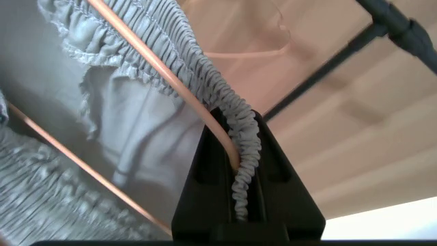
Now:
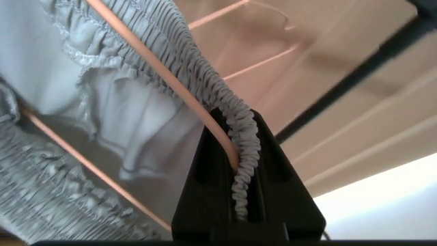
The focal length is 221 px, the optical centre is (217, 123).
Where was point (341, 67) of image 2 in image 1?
[340, 86]
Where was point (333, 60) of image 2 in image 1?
[333, 77]
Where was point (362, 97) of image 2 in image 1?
[360, 124]
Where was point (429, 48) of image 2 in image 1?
[423, 86]
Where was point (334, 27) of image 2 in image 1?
[335, 45]
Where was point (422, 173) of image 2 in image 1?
[412, 218]
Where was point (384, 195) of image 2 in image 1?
[371, 234]
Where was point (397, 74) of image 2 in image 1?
[394, 107]
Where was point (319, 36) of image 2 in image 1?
[322, 51]
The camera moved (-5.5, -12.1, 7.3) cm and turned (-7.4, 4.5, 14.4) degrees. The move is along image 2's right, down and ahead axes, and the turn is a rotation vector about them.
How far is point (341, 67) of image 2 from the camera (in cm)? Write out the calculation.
In image 1: (340, 86)
Lens distortion: small
With the camera's turn undone = (340, 86) rotated by (7.4, -4.5, -14.4) degrees = (306, 30)
Parallax in y = 30 - 67 = -37 px
Pixels from centre = 30 - 123 = -93 px
Depth = (focal length * move down - pixels from centre * move ahead) / parallax = (221 * (-12.1) - (-93) * 7.3) / (-37) = (-2674.1 - (-678.9)) / (-37) = -1995.2 / (-37) = 53.9 cm
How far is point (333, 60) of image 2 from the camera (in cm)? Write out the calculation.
In image 1: (333, 77)
Lens distortion: small
With the camera's turn undone = (333, 77) rotated by (7.4, -4.5, -14.4) degrees = (298, 23)
Parallax in y = 23 - 60 = -37 px
Pixels from centre = 23 - 123 = -100 px
Depth = (focal length * move down - pixels from centre * move ahead) / parallax = (221 * (-12.1) - (-100) * 7.3) / (-37) = (-2674.1 - (-730)) / (-37) = -1944.1 / (-37) = 52.5 cm
